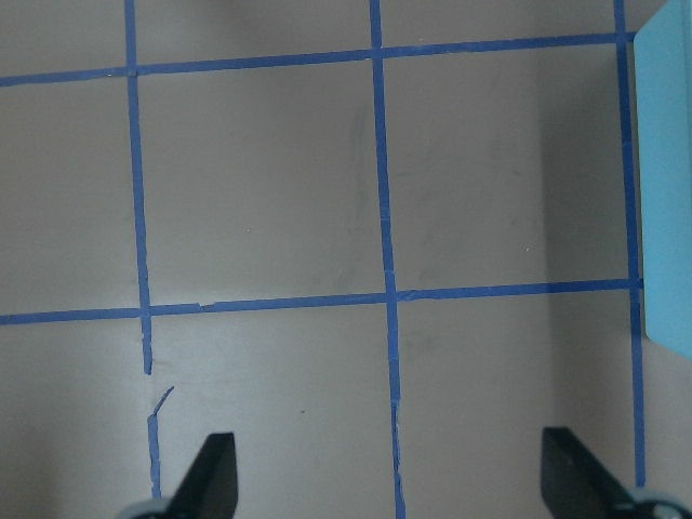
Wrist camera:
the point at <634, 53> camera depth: 48.3 centimeters.
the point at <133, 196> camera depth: 50.3 centimeters.
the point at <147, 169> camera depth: 50.1 centimeters.
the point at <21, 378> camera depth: 51.3 centimeters.
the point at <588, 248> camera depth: 49.1 centimeters.
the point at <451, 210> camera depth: 49.4 centimeters.
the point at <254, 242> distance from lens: 50.1 centimeters.
